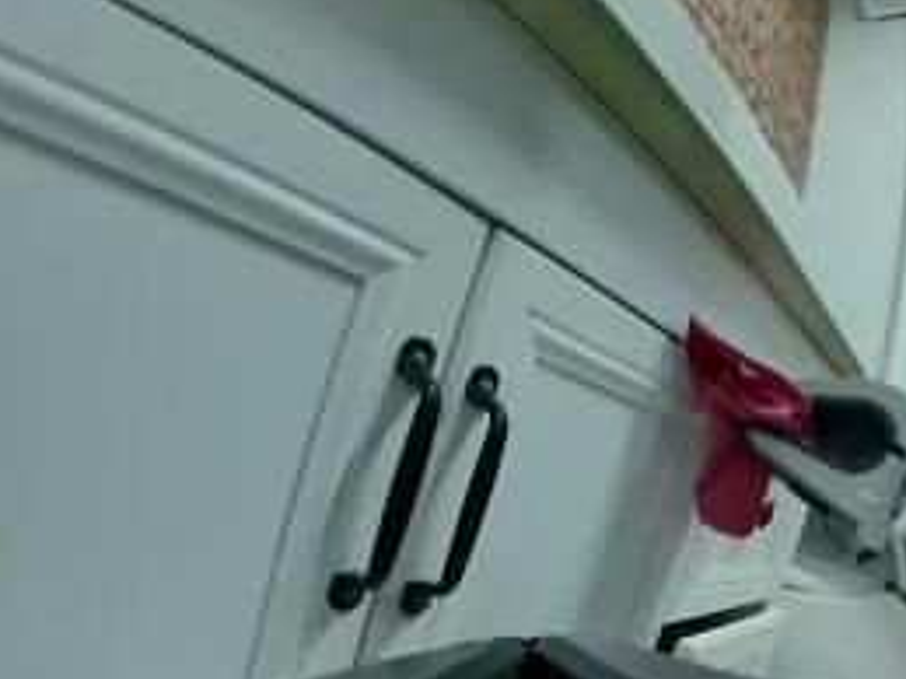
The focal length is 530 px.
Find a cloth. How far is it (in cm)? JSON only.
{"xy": [729, 386], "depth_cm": 34.2}
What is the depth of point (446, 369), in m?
0.23
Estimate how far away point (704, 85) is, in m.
0.26
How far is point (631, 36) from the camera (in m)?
0.22
